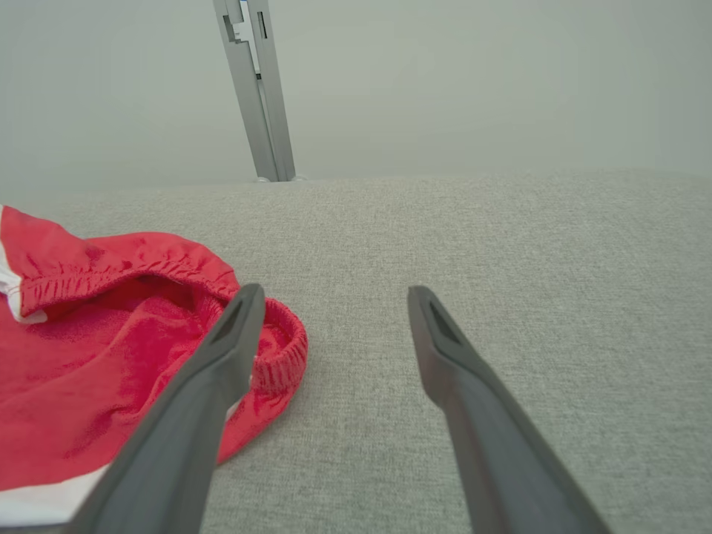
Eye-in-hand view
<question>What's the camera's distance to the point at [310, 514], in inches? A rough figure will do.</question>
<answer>5</answer>
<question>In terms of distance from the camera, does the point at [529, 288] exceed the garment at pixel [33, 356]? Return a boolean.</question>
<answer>true</answer>
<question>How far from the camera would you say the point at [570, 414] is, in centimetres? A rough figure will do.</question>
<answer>16</answer>
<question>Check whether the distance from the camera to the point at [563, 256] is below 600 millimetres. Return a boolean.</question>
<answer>true</answer>
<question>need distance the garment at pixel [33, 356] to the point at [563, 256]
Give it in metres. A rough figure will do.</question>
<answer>0.31</answer>
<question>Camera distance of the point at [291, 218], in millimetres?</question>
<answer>300</answer>
